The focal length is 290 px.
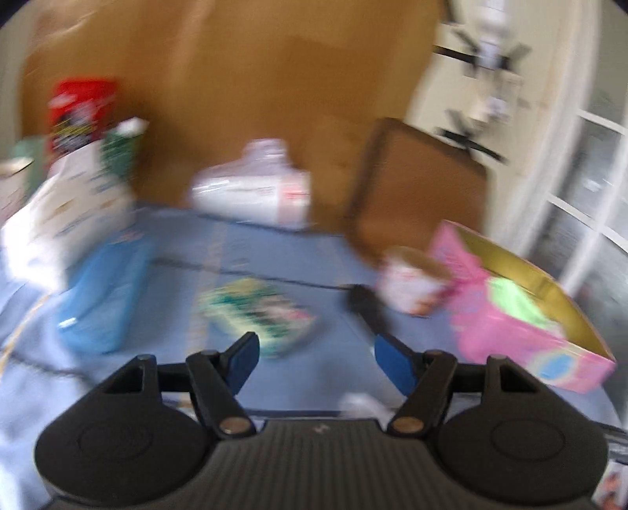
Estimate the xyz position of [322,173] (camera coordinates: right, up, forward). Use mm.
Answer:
(2, 173, 508)

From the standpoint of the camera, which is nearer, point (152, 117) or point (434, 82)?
point (152, 117)

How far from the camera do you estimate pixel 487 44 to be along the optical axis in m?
0.346

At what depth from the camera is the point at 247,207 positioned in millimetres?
395

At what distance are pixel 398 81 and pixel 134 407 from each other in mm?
569

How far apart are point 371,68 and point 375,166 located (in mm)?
183

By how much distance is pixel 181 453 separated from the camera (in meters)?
0.047

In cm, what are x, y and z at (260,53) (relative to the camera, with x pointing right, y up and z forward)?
(-9.6, 34.2, 36.4)

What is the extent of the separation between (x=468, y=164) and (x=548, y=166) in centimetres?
30.4

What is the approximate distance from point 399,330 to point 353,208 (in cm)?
27.6

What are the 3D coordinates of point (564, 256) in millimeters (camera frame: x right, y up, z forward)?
(614, 33, 549)

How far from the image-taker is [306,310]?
0.283m

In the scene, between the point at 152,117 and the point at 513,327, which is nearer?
the point at 513,327

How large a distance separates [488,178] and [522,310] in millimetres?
385

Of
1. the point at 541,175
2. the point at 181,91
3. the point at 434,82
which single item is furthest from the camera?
the point at 541,175

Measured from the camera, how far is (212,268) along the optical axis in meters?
0.292

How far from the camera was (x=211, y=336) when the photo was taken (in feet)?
0.704

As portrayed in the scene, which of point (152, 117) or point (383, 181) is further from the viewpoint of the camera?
point (383, 181)

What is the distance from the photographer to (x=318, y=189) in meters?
0.521

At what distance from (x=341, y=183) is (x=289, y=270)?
0.256 metres

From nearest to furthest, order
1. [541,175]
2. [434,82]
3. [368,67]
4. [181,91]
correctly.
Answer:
1. [181,91]
2. [368,67]
3. [434,82]
4. [541,175]

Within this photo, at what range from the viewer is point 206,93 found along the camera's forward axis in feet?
1.244

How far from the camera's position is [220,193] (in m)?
0.386
